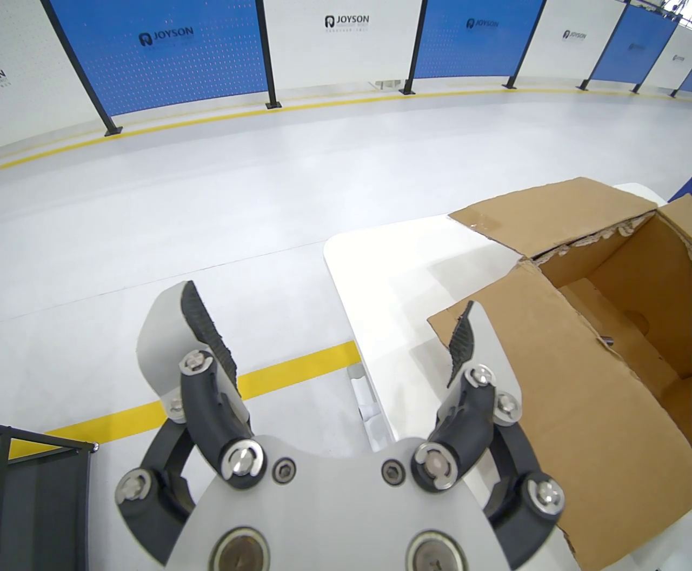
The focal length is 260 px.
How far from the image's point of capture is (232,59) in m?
2.019

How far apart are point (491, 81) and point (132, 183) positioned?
12.640ft

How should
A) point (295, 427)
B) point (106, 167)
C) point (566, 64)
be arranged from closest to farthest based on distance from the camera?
point (295, 427) < point (106, 167) < point (566, 64)

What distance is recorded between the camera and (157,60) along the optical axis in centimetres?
185.4

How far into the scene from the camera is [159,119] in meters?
2.156

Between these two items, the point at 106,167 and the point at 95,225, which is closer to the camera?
the point at 95,225

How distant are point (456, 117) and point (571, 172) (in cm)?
111.5

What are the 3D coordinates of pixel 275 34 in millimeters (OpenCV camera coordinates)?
(-491, -2085, 1980)

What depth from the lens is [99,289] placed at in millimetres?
1183

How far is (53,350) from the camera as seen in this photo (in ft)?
3.285

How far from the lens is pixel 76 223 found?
143.6 centimetres

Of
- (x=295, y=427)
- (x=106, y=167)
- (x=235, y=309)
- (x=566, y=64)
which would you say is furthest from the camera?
(x=566, y=64)

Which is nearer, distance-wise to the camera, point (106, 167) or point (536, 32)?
point (106, 167)

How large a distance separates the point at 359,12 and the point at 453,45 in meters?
1.072

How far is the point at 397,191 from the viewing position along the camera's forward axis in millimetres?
1690

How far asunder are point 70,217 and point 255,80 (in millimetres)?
1818

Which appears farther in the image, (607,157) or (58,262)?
(607,157)

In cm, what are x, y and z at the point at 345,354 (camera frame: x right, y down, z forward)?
(3.9, 25.7, 105.4)

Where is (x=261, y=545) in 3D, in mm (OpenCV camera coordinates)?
(-20, 68, 65)

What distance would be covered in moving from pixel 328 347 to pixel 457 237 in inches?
28.10

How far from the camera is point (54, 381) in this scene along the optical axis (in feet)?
3.063

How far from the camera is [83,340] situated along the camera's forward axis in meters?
1.037

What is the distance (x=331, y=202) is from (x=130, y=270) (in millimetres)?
1146
